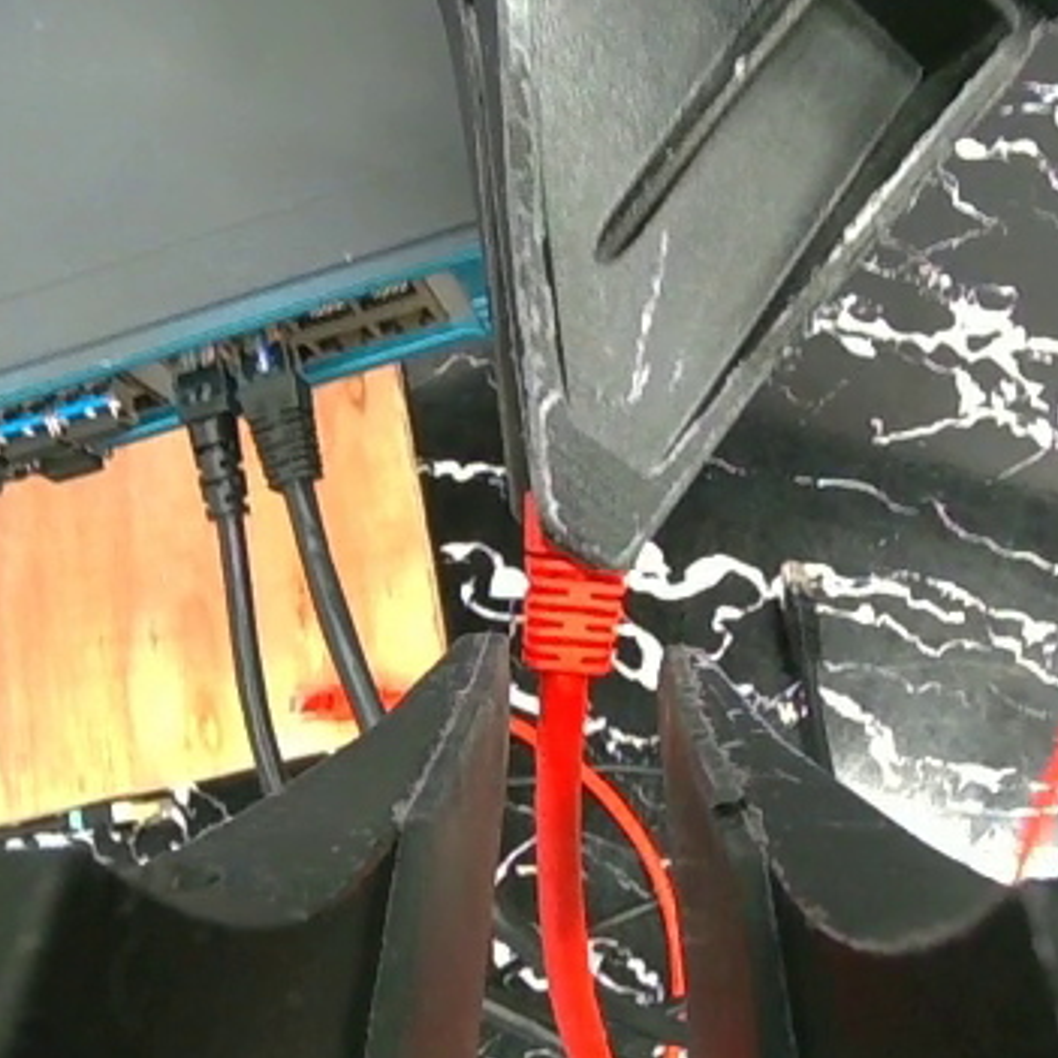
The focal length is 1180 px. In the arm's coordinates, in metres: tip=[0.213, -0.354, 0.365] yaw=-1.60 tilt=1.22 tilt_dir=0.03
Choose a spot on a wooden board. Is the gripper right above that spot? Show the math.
Wooden board: pixel (100, 658)
Spot straight below the gripper: (583, 678)
Gap right in the picture ~ -0.279 m
Gap up in the picture ~ 0.092 m
Picture right, in the arm's axes = (cos(yaw), sin(yaw)) = (cos(-1.60), sin(-1.60)) = (-0.029, -1.000)
Picture up, in the arm's axes = (-sin(yaw), cos(yaw)) = (1.000, -0.029)
Move = gap right * picture right + gap up * picture up = -0.279 * (-0.029, -1.000) + 0.092 * (1.000, -0.029) = (0.100, 0.276) m
Target = tip + move = (0.213, -0.354) + (0.100, 0.276) = (0.313, -0.078) m
Length of the move = sqrt(0.100**2 + 0.276**2) = 0.294 m
Lined up (within 0.02 m)? 0.294 >= 0.02, so no
